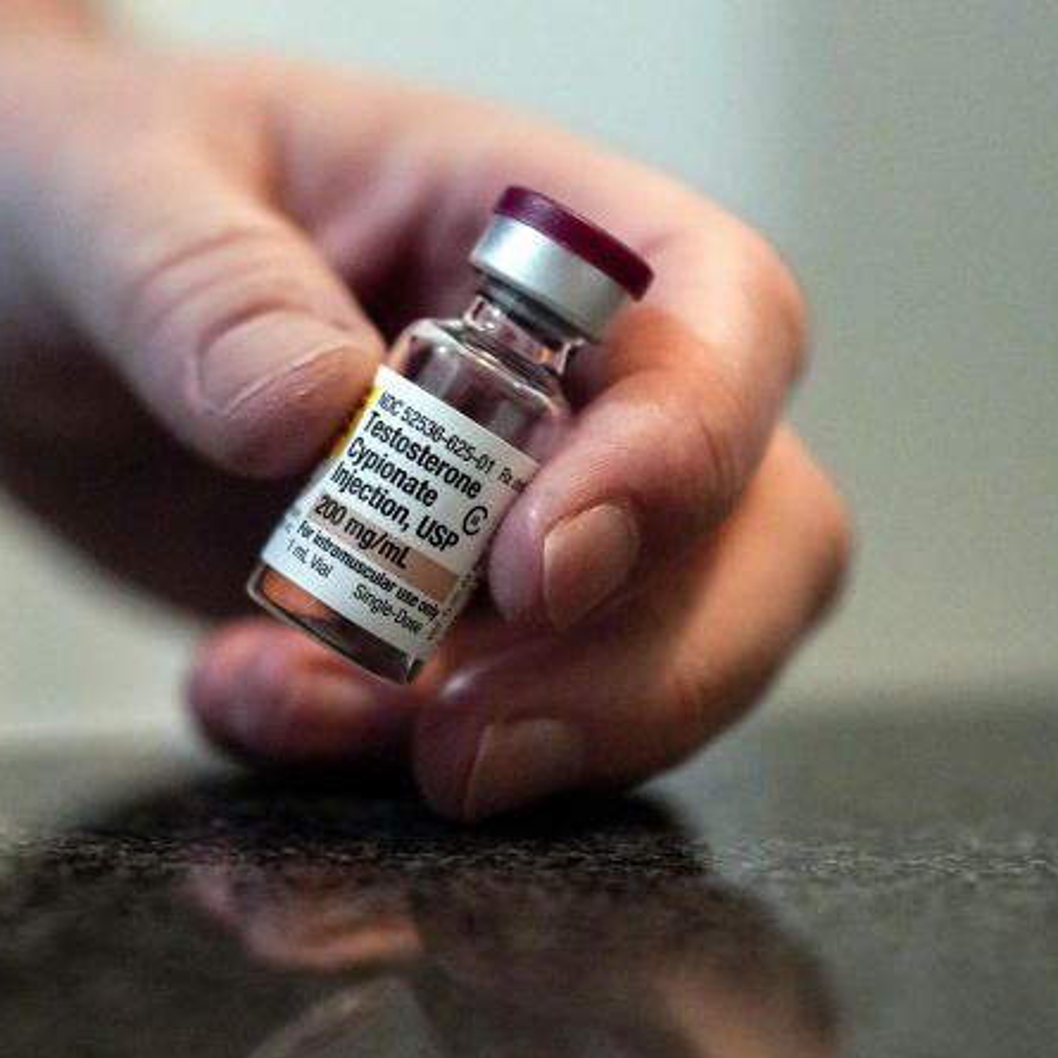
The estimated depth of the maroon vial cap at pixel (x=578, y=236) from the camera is 0.21 m.
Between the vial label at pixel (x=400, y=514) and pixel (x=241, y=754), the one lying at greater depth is pixel (x=241, y=754).
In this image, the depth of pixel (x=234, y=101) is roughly 0.28 m.
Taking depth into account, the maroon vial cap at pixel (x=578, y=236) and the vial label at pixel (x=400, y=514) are 0.03 m apart.
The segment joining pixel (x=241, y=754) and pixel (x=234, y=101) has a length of 0.07 m.
